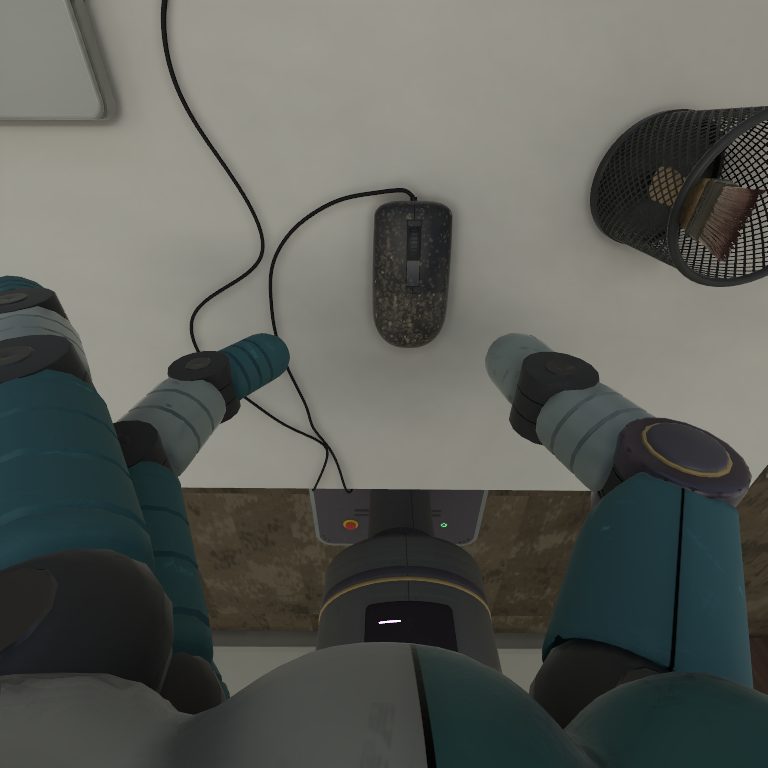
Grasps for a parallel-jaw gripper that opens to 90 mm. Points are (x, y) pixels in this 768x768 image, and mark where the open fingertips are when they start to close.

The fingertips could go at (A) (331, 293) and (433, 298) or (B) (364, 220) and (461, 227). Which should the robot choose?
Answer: B

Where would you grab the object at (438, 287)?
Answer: [[358, 276], [461, 276]]

